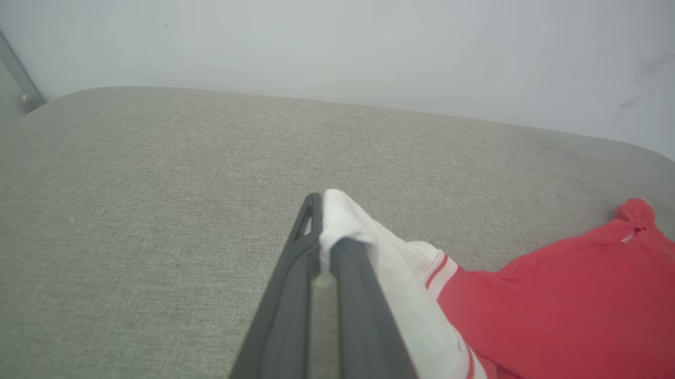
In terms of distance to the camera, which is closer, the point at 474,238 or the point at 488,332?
the point at 488,332

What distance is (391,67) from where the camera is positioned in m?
0.54

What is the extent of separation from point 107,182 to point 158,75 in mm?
434

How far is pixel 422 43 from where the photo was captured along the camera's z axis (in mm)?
513

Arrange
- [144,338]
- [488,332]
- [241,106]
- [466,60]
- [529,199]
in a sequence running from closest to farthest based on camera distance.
[144,338] < [488,332] < [529,199] < [241,106] < [466,60]

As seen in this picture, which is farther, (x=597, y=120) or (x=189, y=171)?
(x=597, y=120)

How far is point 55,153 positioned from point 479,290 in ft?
1.36

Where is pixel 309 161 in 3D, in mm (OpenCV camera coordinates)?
(-28, -20, 281)

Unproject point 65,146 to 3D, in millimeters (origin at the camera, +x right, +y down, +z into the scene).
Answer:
(-289, -36, 265)

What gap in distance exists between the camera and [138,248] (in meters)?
0.19

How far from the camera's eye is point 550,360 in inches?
6.17

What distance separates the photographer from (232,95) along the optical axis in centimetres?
40.2

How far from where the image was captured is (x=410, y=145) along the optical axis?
1.093ft

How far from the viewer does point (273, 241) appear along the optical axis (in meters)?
0.20

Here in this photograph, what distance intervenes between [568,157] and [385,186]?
30.4 centimetres

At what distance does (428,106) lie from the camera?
0.60m

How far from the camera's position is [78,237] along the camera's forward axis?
188mm

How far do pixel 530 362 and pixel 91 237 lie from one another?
317mm

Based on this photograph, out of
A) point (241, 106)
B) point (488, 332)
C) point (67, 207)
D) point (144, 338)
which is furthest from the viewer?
point (241, 106)

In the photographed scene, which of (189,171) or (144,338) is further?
(189,171)

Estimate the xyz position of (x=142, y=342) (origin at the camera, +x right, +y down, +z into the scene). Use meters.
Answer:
(-0.113, 0.095, 0.146)

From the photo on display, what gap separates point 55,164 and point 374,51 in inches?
20.18

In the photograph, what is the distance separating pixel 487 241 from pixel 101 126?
0.43m
